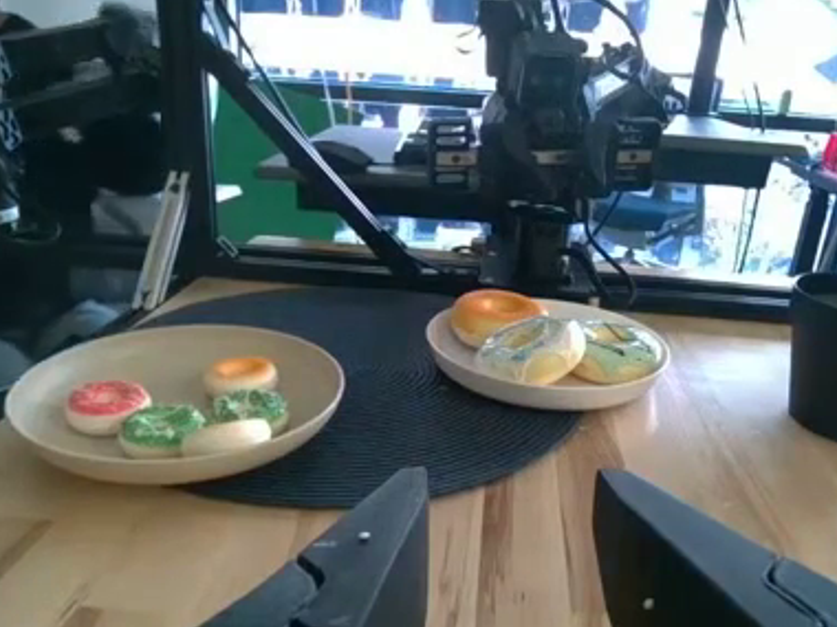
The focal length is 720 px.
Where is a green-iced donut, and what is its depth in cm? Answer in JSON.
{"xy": [254, 403], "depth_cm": 44.5}
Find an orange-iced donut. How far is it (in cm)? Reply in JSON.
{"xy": [490, 309], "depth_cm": 59.1}
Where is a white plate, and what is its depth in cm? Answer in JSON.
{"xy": [571, 394], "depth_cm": 49.8}
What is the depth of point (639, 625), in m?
0.087
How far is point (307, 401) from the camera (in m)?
0.465
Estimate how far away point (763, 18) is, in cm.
315.5
